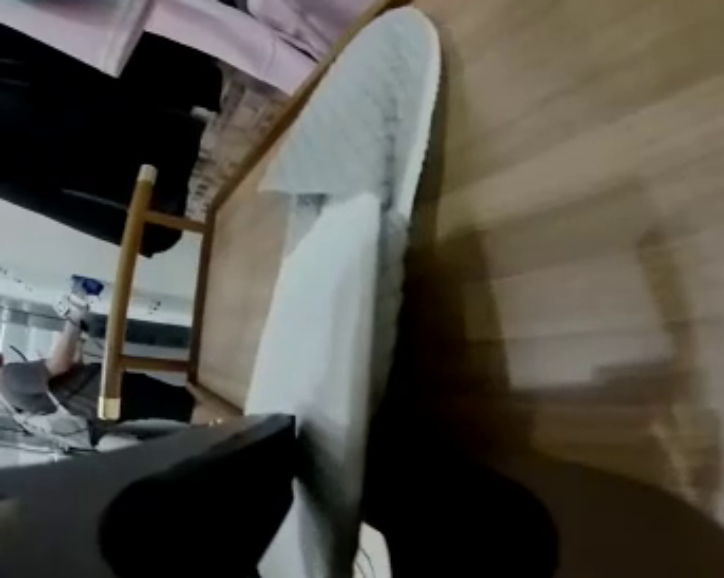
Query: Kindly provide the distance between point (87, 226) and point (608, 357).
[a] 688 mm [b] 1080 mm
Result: a
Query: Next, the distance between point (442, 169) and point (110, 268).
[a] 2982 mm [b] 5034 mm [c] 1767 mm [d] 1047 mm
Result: c
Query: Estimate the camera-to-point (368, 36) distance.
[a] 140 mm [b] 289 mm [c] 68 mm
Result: a
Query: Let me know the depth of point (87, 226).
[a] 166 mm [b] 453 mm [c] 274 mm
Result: b
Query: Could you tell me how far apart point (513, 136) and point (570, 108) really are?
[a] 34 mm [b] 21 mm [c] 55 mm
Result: b
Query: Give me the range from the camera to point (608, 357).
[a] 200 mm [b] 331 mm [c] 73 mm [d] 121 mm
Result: c
